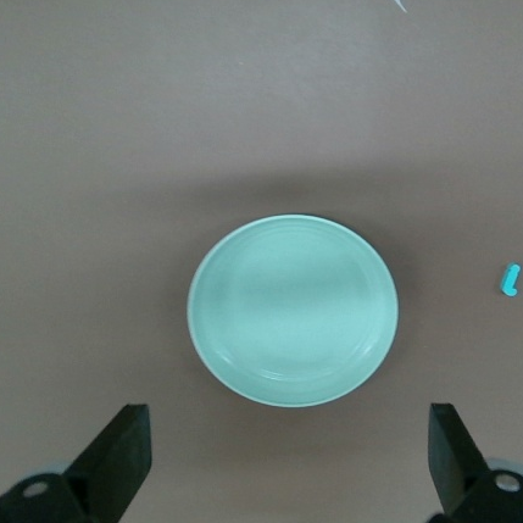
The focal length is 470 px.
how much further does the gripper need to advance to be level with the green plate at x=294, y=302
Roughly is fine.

roughly 12 inches

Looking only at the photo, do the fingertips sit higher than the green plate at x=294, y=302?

no

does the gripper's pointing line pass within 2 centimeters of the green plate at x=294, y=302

no

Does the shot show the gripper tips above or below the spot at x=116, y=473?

above

